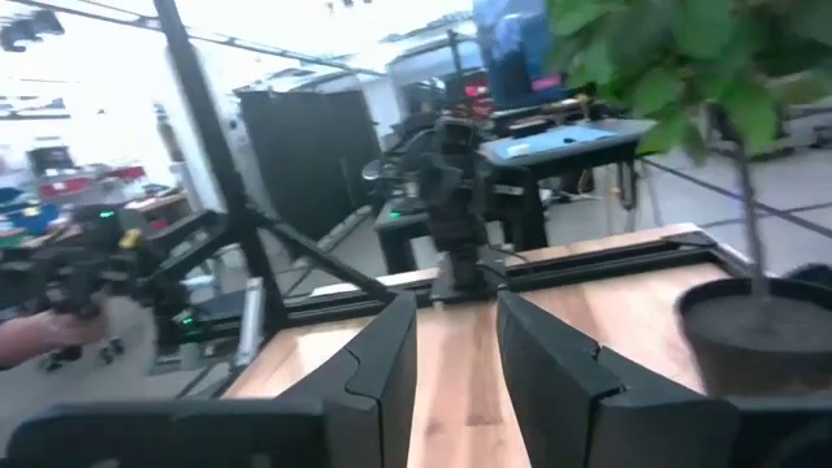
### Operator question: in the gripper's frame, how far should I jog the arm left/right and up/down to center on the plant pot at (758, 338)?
right 256 millimetres, then down 135 millimetres

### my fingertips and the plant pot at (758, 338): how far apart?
about 342 millimetres

